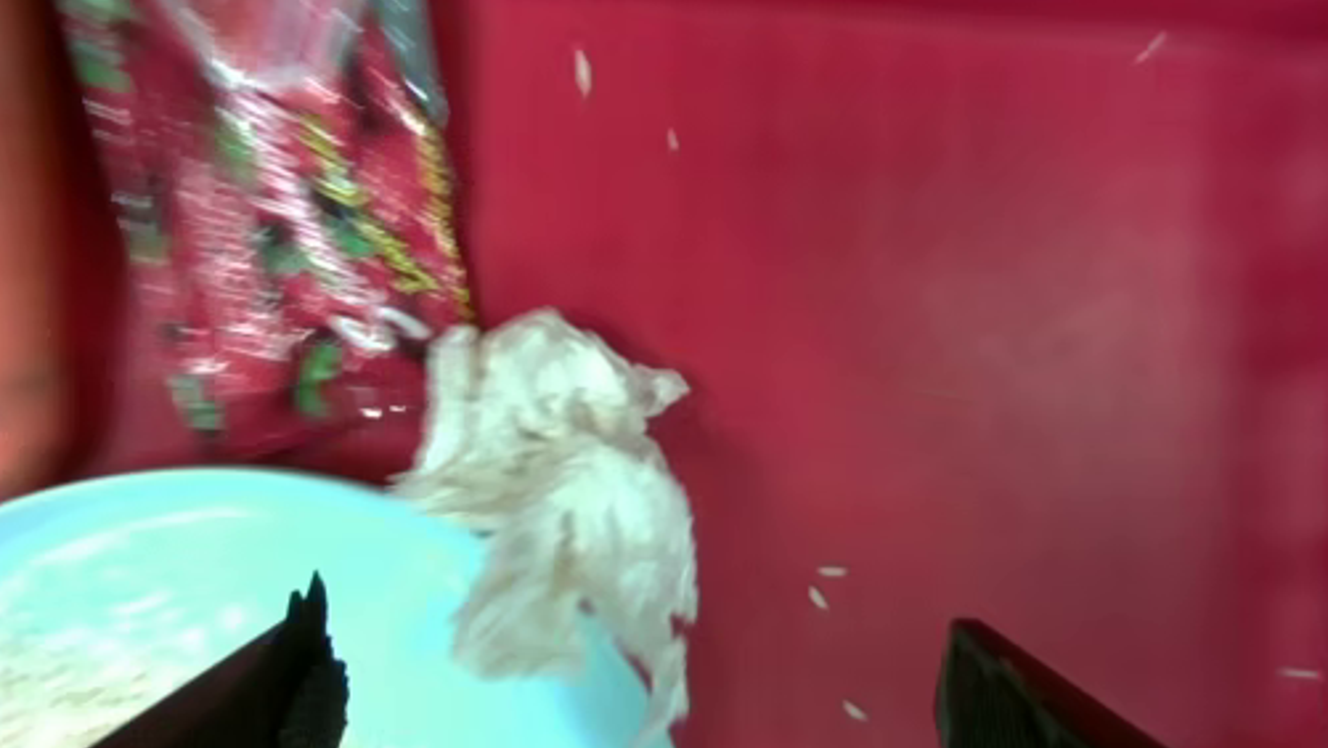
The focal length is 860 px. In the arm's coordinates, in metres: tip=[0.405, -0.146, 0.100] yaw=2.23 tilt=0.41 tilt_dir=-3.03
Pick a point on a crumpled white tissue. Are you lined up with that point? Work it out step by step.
Crumpled white tissue: pixel (560, 505)
Spot straight below the gripper: (558, 509)
Gap right in the picture ≈ 0.001 m
Gap up in the picture ≈ 0.001 m
Picture right, in the arm's axes = (cos(yaw), sin(yaw)) = (cos(2.23), sin(2.23)) = (-0.612, 0.790)
Picture up, in the arm's axes = (-sin(yaw), cos(yaw)) = (-0.790, -0.612)
Move = gap right × picture right + gap up × picture up = 0.001 × (-0.612, 0.790) + 0.001 × (-0.790, -0.612) = (-0.001, 0.000) m
Target = tip + move = (0.405, -0.146) + (-0.001, 0.000) = (0.404, -0.146) m
Length of the move = √((-0.001)² + 0.000²) = 0.001 m
Lined up (within 0.02 m)? 0.001 < 0.02, so yes
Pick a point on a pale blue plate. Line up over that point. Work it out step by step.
Pale blue plate: pixel (189, 550)
Spot straight below the gripper: (558, 509)
Gap right in the picture ≈ -0.068 m
Gap up in the picture ≈ -0.012 m
Picture right, in the arm's axes = (cos(yaw), sin(yaw)) = (cos(2.23), sin(2.23)) = (-0.612, 0.790)
Picture up, in the arm's axes = (-sin(yaw), cos(yaw)) = (-0.790, -0.612)
Move = gap right × picture right + gap up × picture up = -0.068 × (-0.612, 0.790) + (-0.012) × (-0.790, -0.612) = (0.051, -0.046) m
Target = tip + move = (0.405, -0.146) + (0.051, -0.046) = (0.456, -0.192) m
Length of the move = √(0.051² + (-0.046)²) = 0.069 m
Lined up before moving (within 0.02 m)? 0.069 ≥ 0.02, so no
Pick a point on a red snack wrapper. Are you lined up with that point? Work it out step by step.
Red snack wrapper: pixel (258, 173)
Spot straight below the gripper: (558, 509)
Gap right in the picture ≈ -0.053 m
Gap up in the picture ≈ 0.060 m
Picture right, in the arm's axes = (cos(yaw), sin(yaw)) = (cos(2.23), sin(2.23)) = (-0.612, 0.790)
Picture up, in the arm's axes = (-sin(yaw), cos(yaw)) = (-0.790, -0.612)
Move = gap right × picture right + gap up × picture up = -0.053 × (-0.612, 0.790) + 0.060 × (-0.790, -0.612) = (-0.015, -0.079) m
Target = tip + move = (0.405, -0.146) + (-0.015, -0.079) = (0.390, -0.225) m
Length of the move = √((-0.015)² + (-0.079)²) = 0.080 m
Lined up (within 0.02 m)? 0.080 ≥ 0.02, so no
